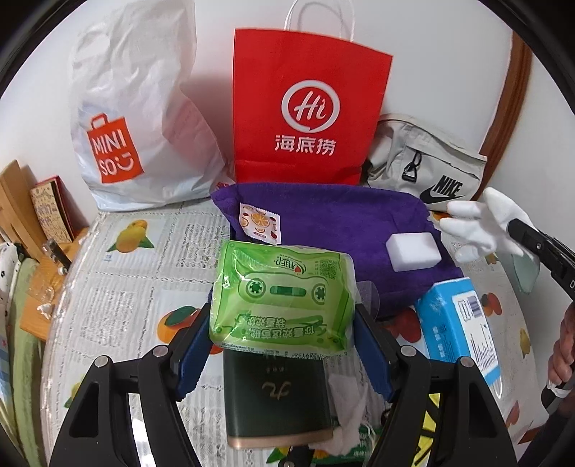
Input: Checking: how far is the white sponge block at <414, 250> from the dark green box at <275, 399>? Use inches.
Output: Around 10.3 inches.
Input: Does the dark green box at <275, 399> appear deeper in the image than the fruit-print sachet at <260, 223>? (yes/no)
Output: No.
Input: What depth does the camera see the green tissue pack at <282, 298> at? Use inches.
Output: Around 3.9 inches.
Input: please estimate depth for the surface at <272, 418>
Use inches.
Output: Around 4.8 inches.
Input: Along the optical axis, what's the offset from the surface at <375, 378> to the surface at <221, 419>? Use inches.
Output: Around 3.5 inches.
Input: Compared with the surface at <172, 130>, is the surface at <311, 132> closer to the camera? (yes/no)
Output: No.
